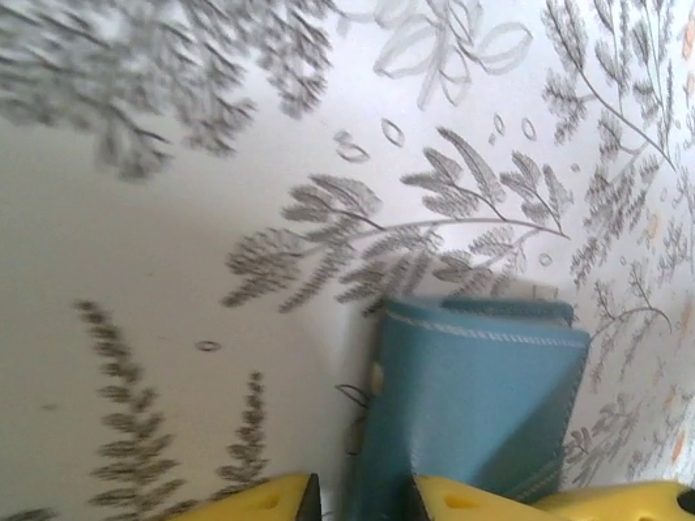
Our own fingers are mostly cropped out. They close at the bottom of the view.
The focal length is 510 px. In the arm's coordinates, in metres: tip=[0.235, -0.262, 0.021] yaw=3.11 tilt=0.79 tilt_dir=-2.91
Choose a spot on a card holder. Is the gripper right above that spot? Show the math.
Card holder: at (480, 391)
Spot straight below the gripper: (363, 497)
Gap right in the image ≈ 0.024 m
Gap up in the image ≈ 0.016 m
Image right, in the arm's axes = (cos(yaw), sin(yaw)) = (cos(3.11), sin(3.11)) = (-1.000, 0.032)
Image up, in the arm's axes = (-sin(yaw), cos(yaw)) = (-0.032, -1.000)
Move = gap right × image right + gap up × image up = 0.024 × (-1.000, 0.032) + 0.016 × (-0.032, -1.000) = (-0.025, -0.015) m
New position = tip + move = (0.235, -0.262) + (-0.025, -0.015) = (0.210, -0.277) m
Length of the move = √((-0.025)² + (-0.015)²) = 0.029 m
Lined up (within 0.02 m)? 0.029 ≥ 0.02, so no
